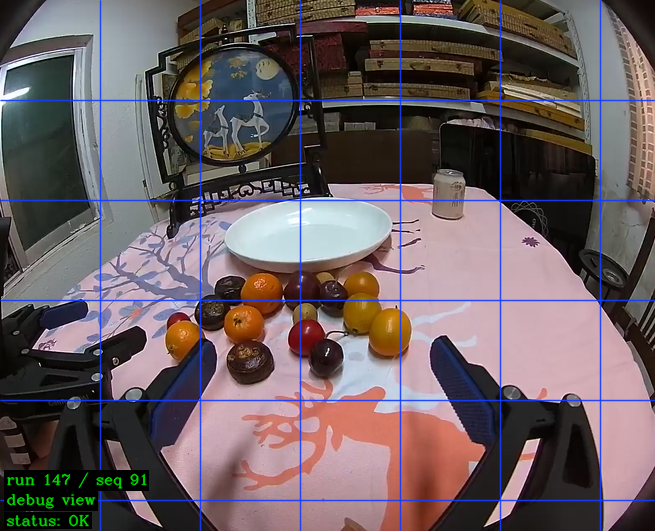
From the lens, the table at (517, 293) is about 246mm away.
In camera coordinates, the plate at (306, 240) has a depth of 404mm.
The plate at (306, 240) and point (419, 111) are 1131mm apart.
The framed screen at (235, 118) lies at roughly 485mm from the camera.
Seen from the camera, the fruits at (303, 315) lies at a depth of 236mm.
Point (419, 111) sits 1081mm from the camera.
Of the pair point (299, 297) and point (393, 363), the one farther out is point (299, 297).
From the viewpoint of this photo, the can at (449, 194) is 431mm away.
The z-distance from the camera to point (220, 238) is 455mm.
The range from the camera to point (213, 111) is 462mm.
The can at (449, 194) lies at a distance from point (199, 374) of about 477mm.
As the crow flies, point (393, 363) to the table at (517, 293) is 185mm.
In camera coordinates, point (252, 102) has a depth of 480mm.
